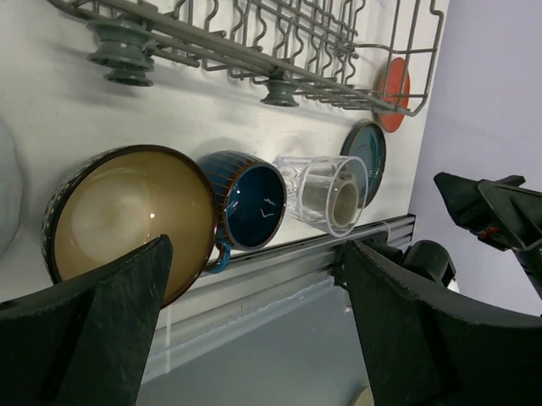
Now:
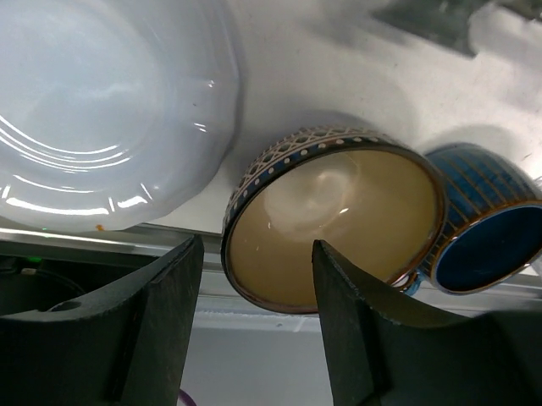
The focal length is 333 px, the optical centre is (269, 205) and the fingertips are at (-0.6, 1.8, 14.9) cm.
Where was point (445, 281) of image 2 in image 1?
[245, 242]
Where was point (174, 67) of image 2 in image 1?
out of view
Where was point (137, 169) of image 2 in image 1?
out of view
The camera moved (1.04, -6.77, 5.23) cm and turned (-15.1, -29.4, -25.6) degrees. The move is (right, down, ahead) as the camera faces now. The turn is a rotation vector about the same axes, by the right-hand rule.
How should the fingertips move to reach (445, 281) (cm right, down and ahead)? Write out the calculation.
Same point in image 1: (245, 242)
Lens distortion: small
Corrected for the turn = (245, 242) rotated by (15.1, 29.4, 25.6) degrees = (427, 180)
Disparity in y = 180 − 281 = -101 px
Pixels from centre = 180 − 205 = -25 px
Depth = (focal length × move down − pixels from centre × move ahead) / disparity = (333 × (-6.77) − (-25) × 5.23) / (-101) = (-2254.41 − (-130.75)) / (-101) = -2123.66 / (-101) = 21.0 cm
Right of the camera = (x − centre x) × depth / focal length = (445 − 269) × 21.0 / 333 = 11.1 cm
Down from the camera = (y − centre y) × depth / focal length = (281 − 205) × 21.0 / 333 = 4.8 cm
Offset = (right, down, depth) − fingertips = (11.1, 4.8, 21.0) − (-0.6, 1.8, 14.9) = (11.7, 3.0, 6.1) cm
If I closed now, would that point be between the fingertips? no
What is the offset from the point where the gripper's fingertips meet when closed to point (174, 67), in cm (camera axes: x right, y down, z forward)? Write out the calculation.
Same point in image 1: out of view, so can't triangulate
Depth by eye ≈ 14.0 cm
Right of the camera = (x − centre x) × depth / focal length = (174 − 269) × 14.0 / 333 = -4.0 cm
Down from the camera = (y − centre y) × depth / focal length = (67 − 205) × 14.0 / 333 = -5.8 cm
Offset = (right, down, depth) − fingertips = (-4.0, -5.8, 14.0) − (-0.6, 1.8, 14.9) = (-3.4, -7.6, -0.9) cm
If I closed now, would that point be between the fingertips? no
